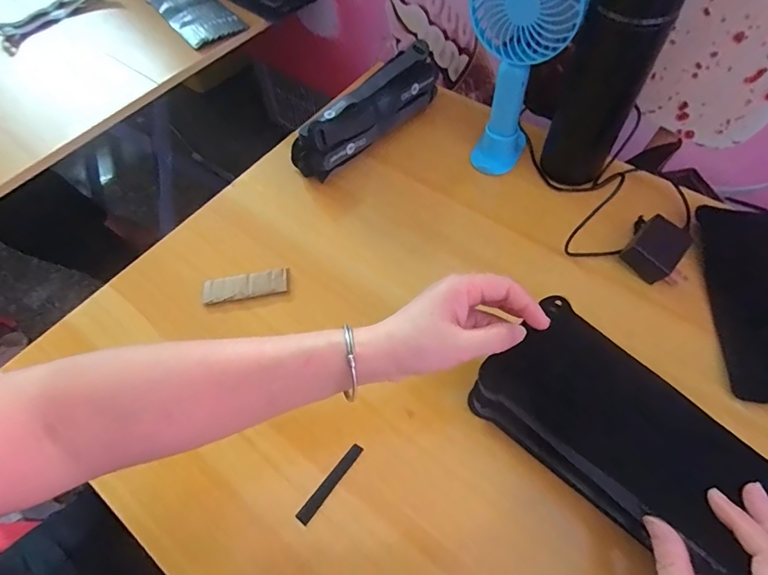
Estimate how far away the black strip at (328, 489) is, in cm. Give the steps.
Edge pixels: (358, 444), (299, 522)
Actual span: about 7.9 cm
Span in pixels = sqrt((358 - 299)^2 + (522 - 444)^2) = 98 px
Focal length: about 430 px
Distance = focal length * actual span / span in pixels = 430 * 7.9 / 98 = 34.7 cm
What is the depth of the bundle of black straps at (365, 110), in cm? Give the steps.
Edge pixels: (295, 168), (434, 64)
Actual span: about 20.7 cm
Span in pixels = sqrt((434 - 295)^2 + (168 - 64)^2) = 174 px
Distance = focal length * actual span / span in pixels = 430 * 20.7 / 174 = 51.2 cm
